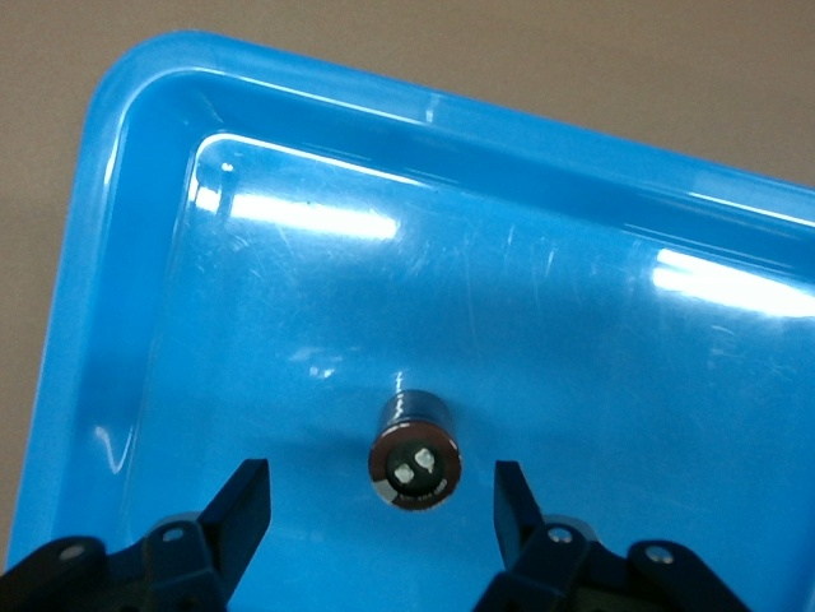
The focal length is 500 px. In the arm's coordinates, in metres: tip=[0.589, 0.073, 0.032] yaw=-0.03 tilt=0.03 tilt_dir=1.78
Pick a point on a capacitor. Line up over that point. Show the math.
Capacitor: at (414, 459)
Where the gripper would land: (380, 498)
Gap right in the picture ≈ 0.012 m
Gap up in the picture ≈ 0.016 m
Picture right, in the arm's axes = (cos(yaw), sin(yaw)) = (cos(-0.03), sin(-0.03)) = (1.000, -0.030)
Picture up, in the arm's axes = (-sin(yaw), cos(yaw)) = (0.030, 1.000)
Move = gap right × picture right + gap up × picture up = 0.012 × (1.000, -0.030) + 0.016 × (0.030, 1.000) = (0.012, 0.016) m
New position = tip + move = (0.589, 0.073) + (0.012, 0.016) = (0.601, 0.089) m
Distance to move = √(0.012² + 0.016²) = 0.02000 m
Lined up to begin with (within 0.02 m)? 0.02000 ≥ 0.02, so no
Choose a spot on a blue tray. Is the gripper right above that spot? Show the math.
Blue tray: at (303, 239)
Where the gripper would land: (380, 498)
Gap right in the picture ≈ -0.031 m
Gap up in the picture ≈ 0.089 m
Picture right, in the arm's axes = (cos(yaw), sin(yaw)) = (cos(-0.03), sin(-0.03)) = (1.000, -0.030)
Picture up, in the arm's axes = (-sin(yaw), cos(yaw)) = (0.030, 1.000)
Move = gap right × picture right + gap up × picture up = -0.031 × (1.000, -0.030) + 0.089 × (0.030, 1.000) = (-0.028, 0.090) m
New position = tip + move = (0.589, 0.073) + (-0.028, 0.090) = (0.561, 0.163) m
Distance to move = √((-0.028)² + 0.090²) = 0.094 m
Lined up (within 0.02 m)? 0.094 ≥ 0.02, so no
